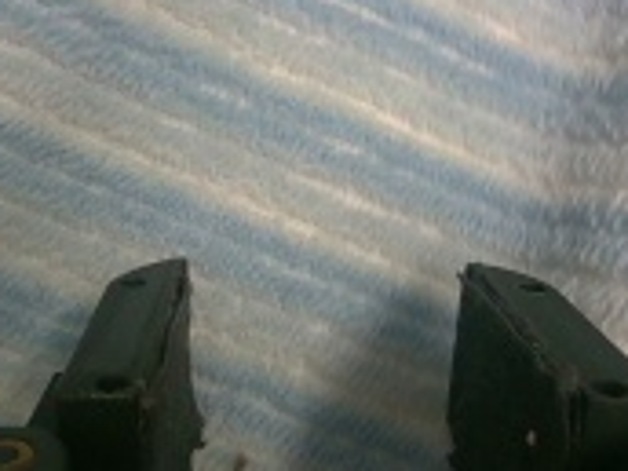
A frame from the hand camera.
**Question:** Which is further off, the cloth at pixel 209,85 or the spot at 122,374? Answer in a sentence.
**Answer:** The farther one is the cloth at pixel 209,85.

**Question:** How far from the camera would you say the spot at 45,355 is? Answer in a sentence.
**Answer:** It's 11.6 cm away.

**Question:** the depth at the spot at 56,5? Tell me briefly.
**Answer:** Roughly 12.3 cm.

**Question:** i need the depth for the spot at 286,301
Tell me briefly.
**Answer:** Looks like 12.3 cm.

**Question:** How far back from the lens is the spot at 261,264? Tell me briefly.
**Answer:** Estimated at 12.3 cm.

